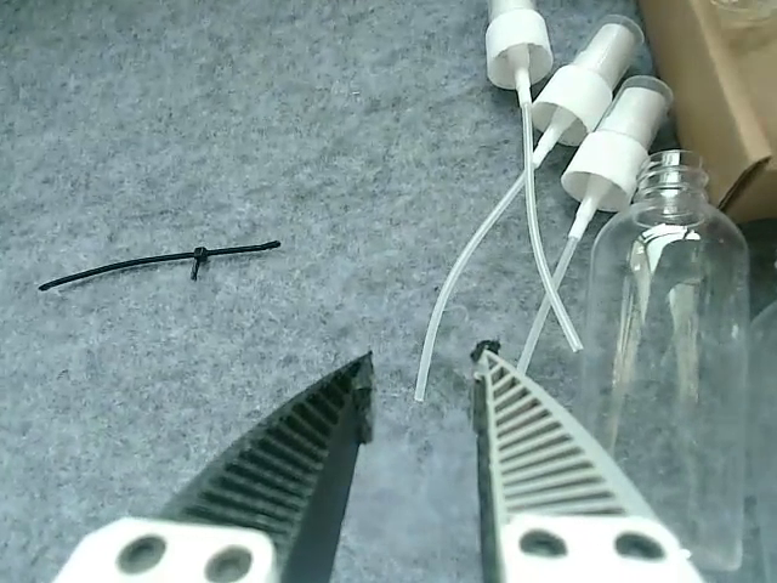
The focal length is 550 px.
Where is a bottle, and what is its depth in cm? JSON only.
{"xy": [662, 403], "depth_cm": 17.0}
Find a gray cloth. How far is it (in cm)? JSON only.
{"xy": [341, 130], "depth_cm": 22.5}
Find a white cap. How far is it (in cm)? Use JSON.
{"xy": [580, 88], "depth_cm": 18.3}
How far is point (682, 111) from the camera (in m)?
0.176
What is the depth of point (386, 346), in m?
0.196
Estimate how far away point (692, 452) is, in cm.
16.4
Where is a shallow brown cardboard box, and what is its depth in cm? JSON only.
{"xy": [719, 66], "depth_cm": 14.9}
